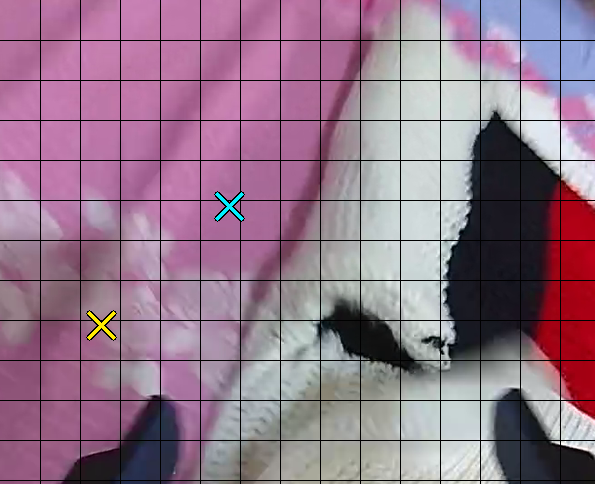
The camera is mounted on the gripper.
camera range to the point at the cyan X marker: 23.1 cm
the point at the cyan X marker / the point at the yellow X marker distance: 7.4 cm
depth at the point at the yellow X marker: 18.7 cm
